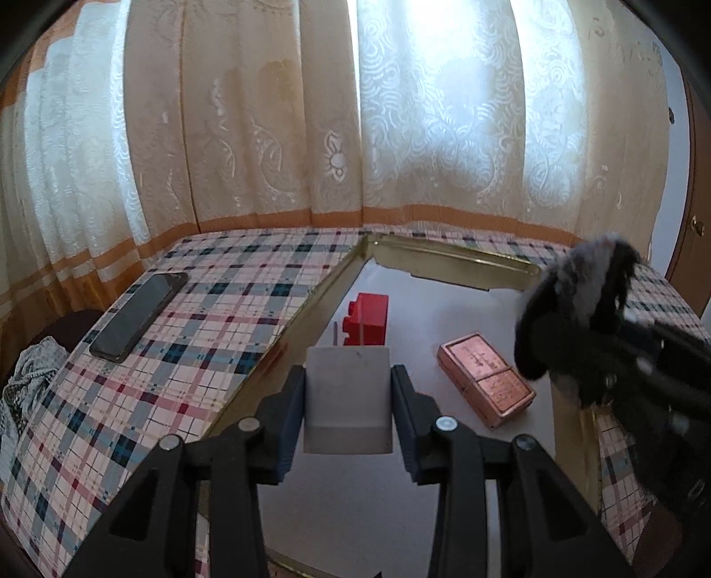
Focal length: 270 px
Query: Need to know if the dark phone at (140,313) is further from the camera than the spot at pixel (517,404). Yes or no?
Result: yes
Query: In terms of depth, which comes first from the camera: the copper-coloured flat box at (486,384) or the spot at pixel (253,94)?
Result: the copper-coloured flat box at (486,384)
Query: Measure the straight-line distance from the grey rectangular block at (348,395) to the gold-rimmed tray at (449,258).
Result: 217 mm
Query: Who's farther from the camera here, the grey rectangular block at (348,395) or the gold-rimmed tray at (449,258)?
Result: the gold-rimmed tray
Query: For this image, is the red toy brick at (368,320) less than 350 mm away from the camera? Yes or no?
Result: yes
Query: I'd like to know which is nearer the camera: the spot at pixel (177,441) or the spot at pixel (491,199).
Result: the spot at pixel (177,441)
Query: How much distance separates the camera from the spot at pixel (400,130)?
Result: 335 mm
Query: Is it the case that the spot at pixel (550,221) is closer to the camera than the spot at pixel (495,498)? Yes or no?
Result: no
